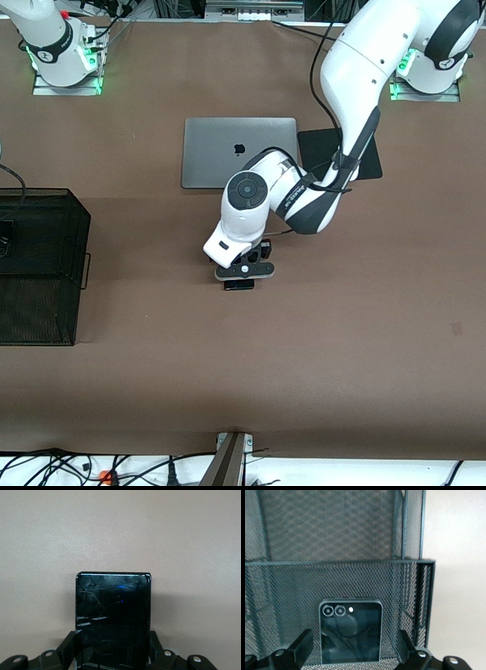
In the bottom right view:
how wide is the small squarish black phone at <350, 634>, more than 100 mm?
No
Camera distance of the small squarish black phone at <350, 634> (millimeters)? Digits only.
173
